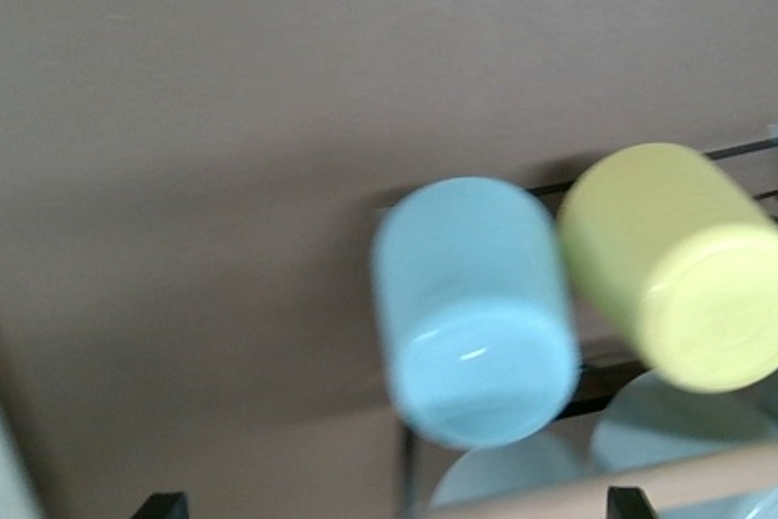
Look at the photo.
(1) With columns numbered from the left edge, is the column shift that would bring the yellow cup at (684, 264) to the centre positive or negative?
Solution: negative
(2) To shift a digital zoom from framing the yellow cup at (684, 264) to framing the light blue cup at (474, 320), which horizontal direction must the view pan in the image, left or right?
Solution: left
